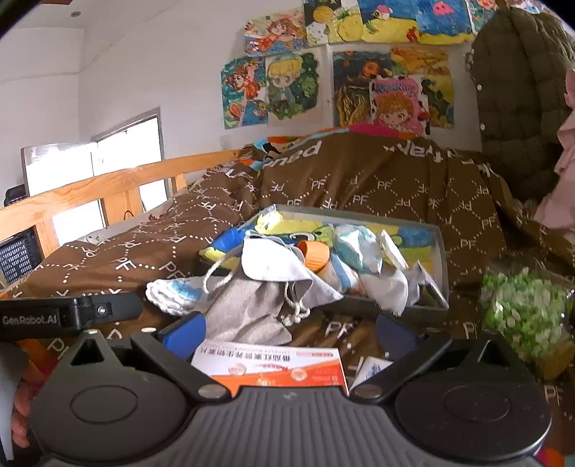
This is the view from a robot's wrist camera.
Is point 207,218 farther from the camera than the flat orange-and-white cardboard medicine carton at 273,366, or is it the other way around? Point 207,218.
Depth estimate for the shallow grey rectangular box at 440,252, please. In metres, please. 0.389 metres from the camera.
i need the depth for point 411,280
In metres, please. 0.271 metres.
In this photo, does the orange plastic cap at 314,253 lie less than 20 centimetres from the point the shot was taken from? No.
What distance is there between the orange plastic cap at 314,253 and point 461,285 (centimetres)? Around 22.1 centimetres, point to point.
